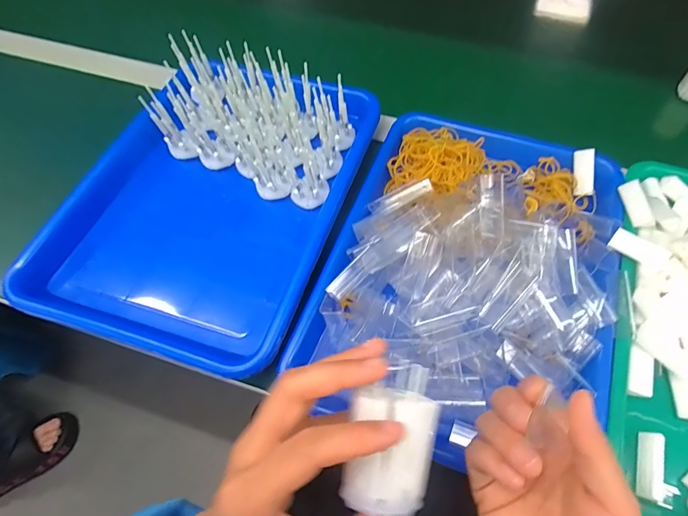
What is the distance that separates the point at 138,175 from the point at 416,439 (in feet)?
1.316

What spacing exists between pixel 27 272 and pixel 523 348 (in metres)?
0.441

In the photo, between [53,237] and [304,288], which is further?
[53,237]

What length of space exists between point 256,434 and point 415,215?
23.0 cm

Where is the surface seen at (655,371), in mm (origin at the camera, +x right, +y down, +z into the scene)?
(251, 92, 294)

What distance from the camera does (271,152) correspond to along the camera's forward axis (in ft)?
1.400

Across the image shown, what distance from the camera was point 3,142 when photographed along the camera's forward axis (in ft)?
2.479

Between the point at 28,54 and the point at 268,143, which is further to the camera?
the point at 28,54

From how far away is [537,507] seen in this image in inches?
8.22

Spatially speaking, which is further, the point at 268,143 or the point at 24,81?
the point at 24,81

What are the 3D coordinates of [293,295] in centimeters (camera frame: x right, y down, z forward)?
(-4.1, 3.2, 34.5)

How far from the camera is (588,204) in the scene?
38.8 cm

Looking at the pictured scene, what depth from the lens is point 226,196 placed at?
1.421 ft

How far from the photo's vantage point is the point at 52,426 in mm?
1097

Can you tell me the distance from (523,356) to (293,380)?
0.690 ft

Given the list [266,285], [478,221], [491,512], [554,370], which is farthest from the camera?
[266,285]

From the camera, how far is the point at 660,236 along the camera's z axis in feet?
1.061

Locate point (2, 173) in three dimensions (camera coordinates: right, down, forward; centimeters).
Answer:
(-60.4, -15.1, 78.7)

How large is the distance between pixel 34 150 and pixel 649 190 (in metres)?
0.991

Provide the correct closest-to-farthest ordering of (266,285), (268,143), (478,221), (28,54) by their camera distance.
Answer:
(478,221), (266,285), (268,143), (28,54)

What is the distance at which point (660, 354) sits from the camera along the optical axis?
295 mm

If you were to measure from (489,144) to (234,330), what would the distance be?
33.2 cm

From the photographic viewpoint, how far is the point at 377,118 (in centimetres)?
44.1
